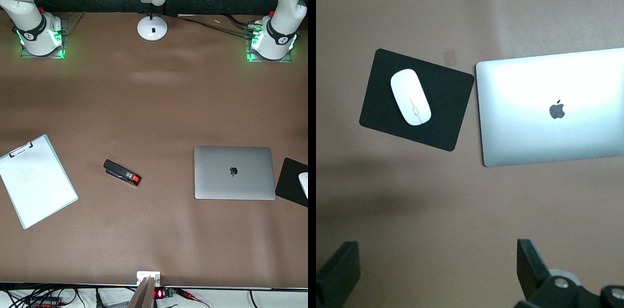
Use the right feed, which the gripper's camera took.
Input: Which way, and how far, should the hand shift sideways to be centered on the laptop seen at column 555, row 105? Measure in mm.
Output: 206 mm right.
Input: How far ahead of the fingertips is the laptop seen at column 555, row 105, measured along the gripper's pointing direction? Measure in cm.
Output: 37.8 cm.
